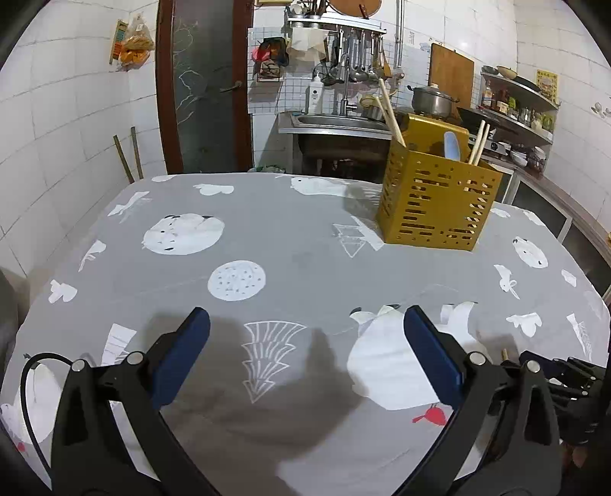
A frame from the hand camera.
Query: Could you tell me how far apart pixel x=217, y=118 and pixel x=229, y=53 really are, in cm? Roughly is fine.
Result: 45
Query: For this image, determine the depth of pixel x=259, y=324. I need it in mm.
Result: 199
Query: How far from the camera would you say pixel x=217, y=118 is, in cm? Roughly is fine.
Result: 130
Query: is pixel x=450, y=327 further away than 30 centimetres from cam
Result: no
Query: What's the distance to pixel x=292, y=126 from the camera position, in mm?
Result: 910
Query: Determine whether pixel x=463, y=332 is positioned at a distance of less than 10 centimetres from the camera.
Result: no
